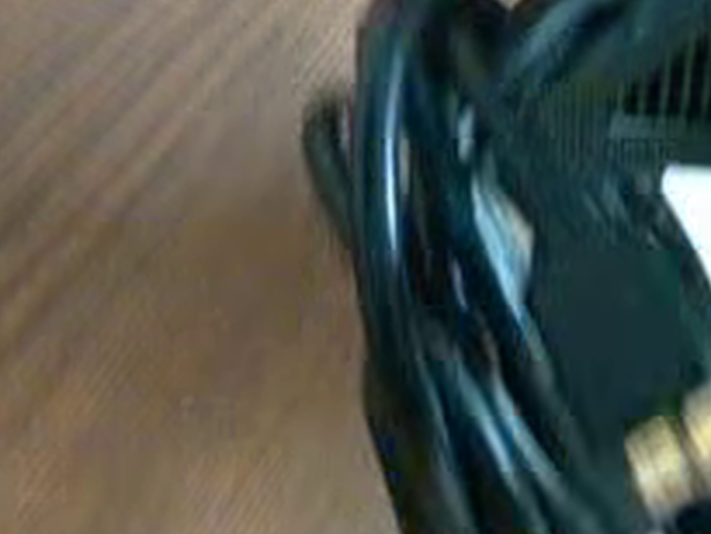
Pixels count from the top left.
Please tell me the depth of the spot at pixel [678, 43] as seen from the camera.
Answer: Roughly 0.188 m.
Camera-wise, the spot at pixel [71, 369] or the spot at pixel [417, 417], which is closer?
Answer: The spot at pixel [417, 417].
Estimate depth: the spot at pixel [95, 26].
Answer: Roughly 0.332 m.
